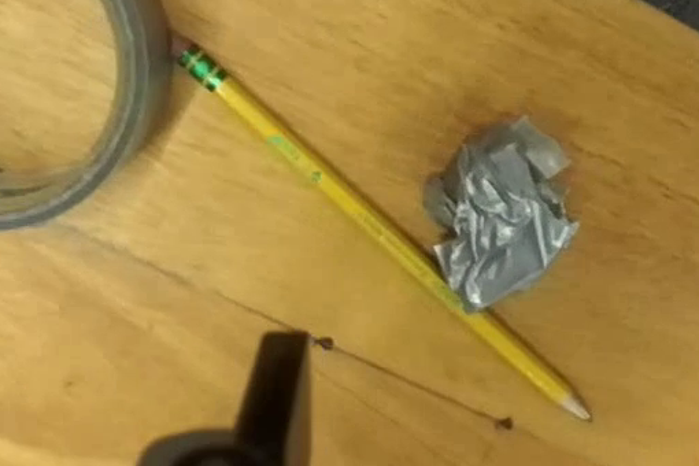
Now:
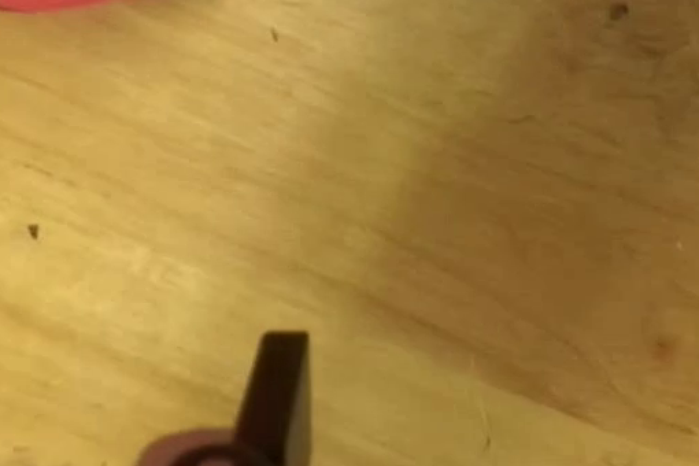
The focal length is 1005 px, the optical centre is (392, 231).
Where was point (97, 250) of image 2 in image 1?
out of view
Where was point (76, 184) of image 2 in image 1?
out of view
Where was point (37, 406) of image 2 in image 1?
out of view
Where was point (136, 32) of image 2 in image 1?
out of view
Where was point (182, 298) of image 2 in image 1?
out of view
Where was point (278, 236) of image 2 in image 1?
out of view
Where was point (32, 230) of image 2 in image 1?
out of view
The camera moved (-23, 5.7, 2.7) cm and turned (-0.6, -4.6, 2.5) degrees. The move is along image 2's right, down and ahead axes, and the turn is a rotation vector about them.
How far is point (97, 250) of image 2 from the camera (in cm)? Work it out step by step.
Match in image 1: out of view, so can't triangulate
Depth by eye ≈ 30.0 cm
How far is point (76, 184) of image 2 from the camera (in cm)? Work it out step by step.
Match in image 1: out of view, so can't triangulate
Depth by eye ≈ 29.5 cm
